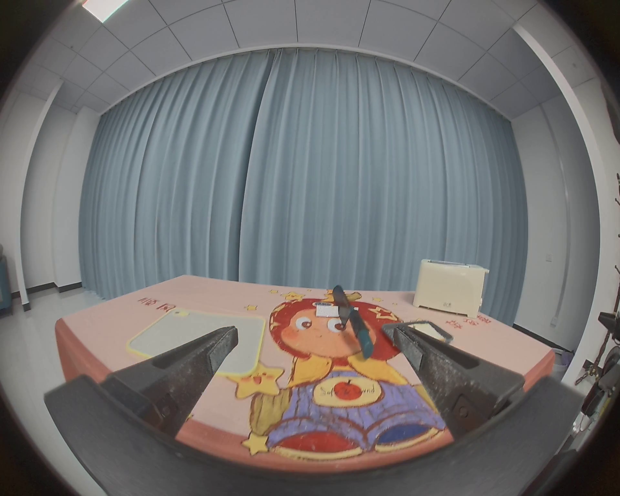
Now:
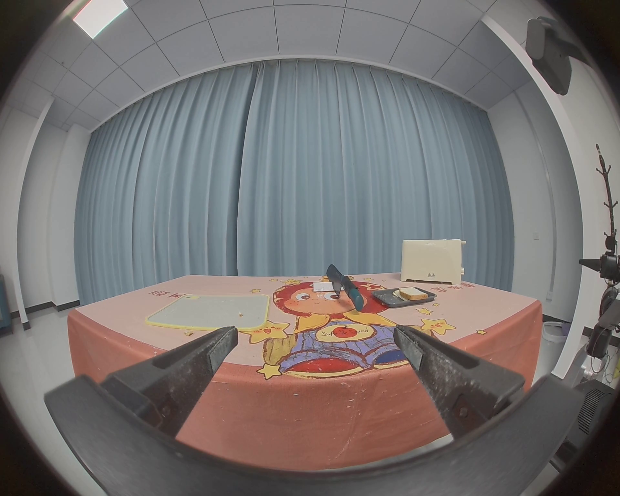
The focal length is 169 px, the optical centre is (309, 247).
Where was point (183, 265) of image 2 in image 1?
[184, 257]
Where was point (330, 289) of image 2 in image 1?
[335, 315]
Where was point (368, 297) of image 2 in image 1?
[377, 332]
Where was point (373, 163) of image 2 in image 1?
[391, 166]
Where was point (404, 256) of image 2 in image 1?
[420, 279]
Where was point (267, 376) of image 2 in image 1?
[253, 451]
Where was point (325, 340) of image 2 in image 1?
[323, 403]
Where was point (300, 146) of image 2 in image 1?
[314, 141]
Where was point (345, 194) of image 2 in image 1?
[359, 197]
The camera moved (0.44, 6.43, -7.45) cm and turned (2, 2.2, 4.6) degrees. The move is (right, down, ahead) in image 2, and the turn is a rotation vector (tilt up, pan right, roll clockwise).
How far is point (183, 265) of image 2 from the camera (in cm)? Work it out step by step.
Same point in image 1: (184, 257)
Lens distortion: too large to triangulate
Estimated depth ≈ 124.6 cm
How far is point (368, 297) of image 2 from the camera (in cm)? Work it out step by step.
Same point in image 1: (377, 332)
Lens distortion: too large to triangulate
Estimated depth ≈ 43.2 cm
